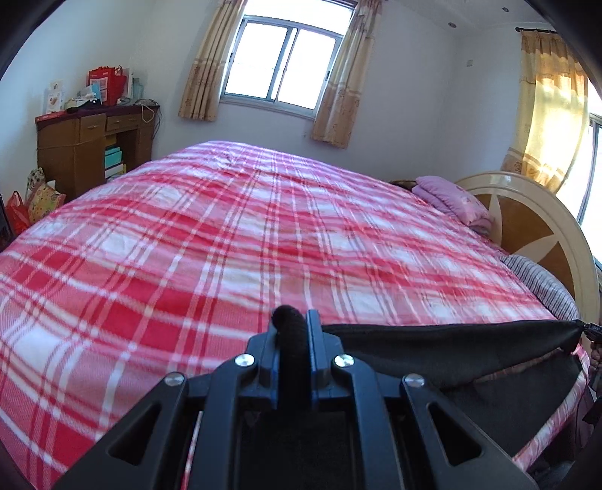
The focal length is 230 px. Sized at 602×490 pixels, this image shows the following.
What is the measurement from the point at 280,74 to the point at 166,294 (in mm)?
2314

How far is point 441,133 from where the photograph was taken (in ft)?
5.873

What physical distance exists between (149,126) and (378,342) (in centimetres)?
238.7

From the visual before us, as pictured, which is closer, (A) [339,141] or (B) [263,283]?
(B) [263,283]

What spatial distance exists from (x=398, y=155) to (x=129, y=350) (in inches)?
100.66

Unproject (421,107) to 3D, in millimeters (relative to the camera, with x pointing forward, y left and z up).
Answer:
(1781, -1348, 1577)

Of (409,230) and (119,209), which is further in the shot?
(409,230)

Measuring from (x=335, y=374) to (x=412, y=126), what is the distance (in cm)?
261.0

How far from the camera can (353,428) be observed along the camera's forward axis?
0.048m

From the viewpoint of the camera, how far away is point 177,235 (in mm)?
281

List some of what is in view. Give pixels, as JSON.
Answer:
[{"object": "black pants", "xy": [452, 346]}, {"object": "cluttered wooden desk", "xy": [87, 146]}]

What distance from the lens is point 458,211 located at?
1.104 metres

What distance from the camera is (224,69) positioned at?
59.39 inches

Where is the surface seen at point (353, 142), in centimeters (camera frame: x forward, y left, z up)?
(200.8, -57.7, 112.1)

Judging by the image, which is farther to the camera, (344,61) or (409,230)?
(344,61)

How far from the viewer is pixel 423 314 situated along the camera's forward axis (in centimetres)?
30.1

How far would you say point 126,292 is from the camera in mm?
173

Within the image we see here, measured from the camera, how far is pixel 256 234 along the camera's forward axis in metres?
0.361
